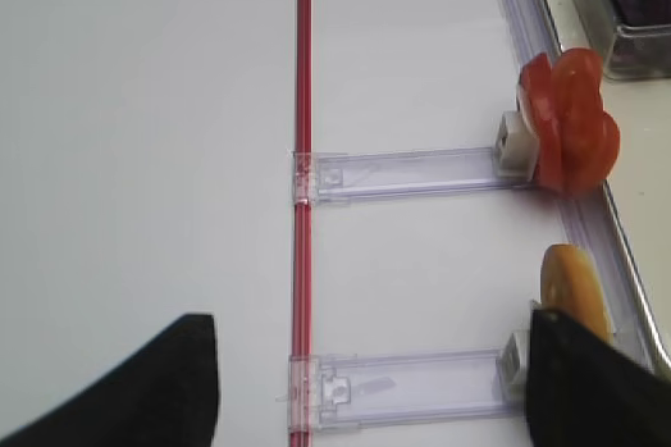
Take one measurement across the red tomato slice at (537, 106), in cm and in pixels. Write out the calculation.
Actual span ≈ 7.8 cm
Opposite edges: (531, 60), (550, 188)
Span in the image = √((550 - 531)² + (188 - 60)²) = 129 px
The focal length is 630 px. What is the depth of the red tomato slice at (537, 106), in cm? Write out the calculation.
Distance from the camera = focal length · actual span / span in the image = 630 · 7.8 / 129 = 38.1 cm
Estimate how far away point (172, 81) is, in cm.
46.5
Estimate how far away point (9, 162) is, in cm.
42.8
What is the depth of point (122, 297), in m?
0.37
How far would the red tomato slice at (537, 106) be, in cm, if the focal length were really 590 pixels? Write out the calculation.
Distance from the camera = focal length · actual span / span in the image = 590 · 7.8 / 129 = 35.7 cm
